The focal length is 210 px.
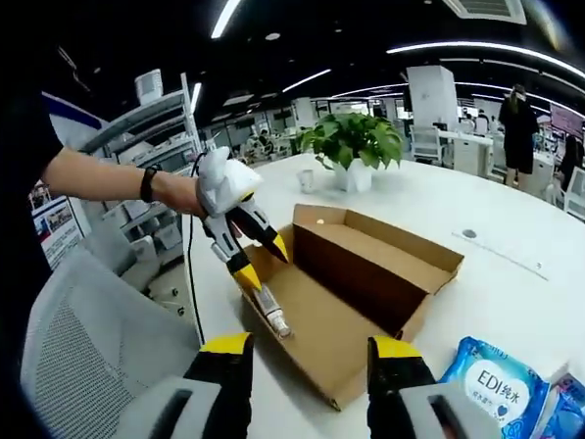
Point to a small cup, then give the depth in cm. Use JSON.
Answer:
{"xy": [307, 180], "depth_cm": 82.3}

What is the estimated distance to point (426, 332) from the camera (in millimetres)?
215

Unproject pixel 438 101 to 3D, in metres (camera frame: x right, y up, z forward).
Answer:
(3.501, 3.100, 3.586)

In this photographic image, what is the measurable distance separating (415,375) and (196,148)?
226.7cm

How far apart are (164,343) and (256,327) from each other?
168 mm

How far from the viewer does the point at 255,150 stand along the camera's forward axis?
5558 mm

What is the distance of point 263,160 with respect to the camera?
5.50 meters

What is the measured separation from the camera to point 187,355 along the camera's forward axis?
270 millimetres

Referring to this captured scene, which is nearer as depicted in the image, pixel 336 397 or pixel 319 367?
pixel 336 397

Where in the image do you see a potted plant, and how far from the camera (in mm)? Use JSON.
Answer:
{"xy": [353, 141], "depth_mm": 624}

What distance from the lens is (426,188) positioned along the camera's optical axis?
0.66m

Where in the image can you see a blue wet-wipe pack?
(496, 390)

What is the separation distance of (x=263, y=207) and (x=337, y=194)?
28.8cm

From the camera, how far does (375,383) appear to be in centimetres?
5.9

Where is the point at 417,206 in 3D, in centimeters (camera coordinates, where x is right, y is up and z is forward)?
(37.9, 4.8, 54.7)

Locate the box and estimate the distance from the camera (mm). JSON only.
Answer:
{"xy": [379, 282], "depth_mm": 254}

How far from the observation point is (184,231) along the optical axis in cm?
80.5

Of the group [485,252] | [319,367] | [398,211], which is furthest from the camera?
[398,211]

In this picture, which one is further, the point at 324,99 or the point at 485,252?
the point at 324,99

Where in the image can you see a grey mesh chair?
(94, 351)

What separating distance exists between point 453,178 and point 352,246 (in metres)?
0.71

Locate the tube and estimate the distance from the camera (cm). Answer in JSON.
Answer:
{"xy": [271, 310], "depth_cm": 29.4}

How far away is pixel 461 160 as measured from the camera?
216.5 centimetres
